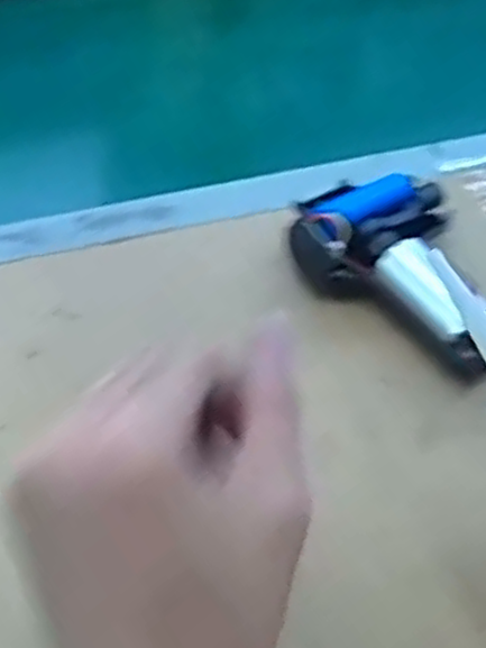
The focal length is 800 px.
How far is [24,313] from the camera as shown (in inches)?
17.30

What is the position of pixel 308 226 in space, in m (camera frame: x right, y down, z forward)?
(0.036, -0.058, 0.468)

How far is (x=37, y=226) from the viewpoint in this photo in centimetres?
50.2

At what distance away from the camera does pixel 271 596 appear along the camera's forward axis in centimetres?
22.6

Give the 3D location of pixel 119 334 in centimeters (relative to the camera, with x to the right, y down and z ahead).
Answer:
(-6.6, 0.4, 42.9)

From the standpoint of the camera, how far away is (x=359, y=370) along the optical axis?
1.494 feet

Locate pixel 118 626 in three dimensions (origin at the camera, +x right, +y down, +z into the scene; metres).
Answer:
(-0.036, 0.081, 0.238)

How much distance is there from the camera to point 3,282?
1.496 feet

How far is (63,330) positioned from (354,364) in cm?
15.8

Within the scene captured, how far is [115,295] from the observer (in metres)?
0.454

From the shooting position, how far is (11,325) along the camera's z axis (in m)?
0.433

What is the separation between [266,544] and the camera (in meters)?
0.229

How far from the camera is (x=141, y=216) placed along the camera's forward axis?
1.677 ft
